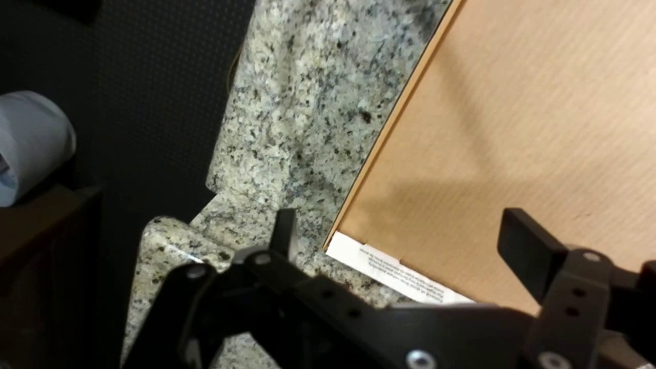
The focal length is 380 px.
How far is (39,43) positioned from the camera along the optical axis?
1458mm

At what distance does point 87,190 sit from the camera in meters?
1.800

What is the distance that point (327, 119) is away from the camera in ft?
1.191

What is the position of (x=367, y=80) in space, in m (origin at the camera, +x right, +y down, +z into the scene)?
(0.033, -0.093, 0.333)

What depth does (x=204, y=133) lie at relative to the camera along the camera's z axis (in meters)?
1.462

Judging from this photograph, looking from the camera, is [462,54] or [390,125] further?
[390,125]

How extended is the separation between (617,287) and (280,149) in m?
0.324

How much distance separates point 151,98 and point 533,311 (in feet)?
4.782

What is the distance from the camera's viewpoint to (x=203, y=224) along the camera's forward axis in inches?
15.16

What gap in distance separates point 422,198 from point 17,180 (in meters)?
1.696

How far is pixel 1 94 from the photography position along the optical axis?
1.635m

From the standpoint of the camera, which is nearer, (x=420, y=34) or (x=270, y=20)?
(x=420, y=34)

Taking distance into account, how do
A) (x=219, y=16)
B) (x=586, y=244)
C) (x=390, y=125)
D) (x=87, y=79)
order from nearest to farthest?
(x=390, y=125) → (x=586, y=244) → (x=219, y=16) → (x=87, y=79)

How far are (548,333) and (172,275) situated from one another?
9.3 cm

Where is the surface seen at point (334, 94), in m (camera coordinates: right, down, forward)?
(0.004, -0.085, 0.348)

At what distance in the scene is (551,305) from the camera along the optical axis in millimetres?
88

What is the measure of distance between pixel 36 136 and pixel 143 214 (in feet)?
1.730

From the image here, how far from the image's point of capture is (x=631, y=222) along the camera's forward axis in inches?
13.08

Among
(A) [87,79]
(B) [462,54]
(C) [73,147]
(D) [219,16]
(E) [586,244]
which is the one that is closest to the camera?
(B) [462,54]

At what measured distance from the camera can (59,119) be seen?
159.0 cm

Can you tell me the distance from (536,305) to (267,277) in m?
0.402

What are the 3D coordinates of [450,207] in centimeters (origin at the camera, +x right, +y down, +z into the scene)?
(11.9, 2.2, 37.3)

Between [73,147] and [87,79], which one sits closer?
[87,79]
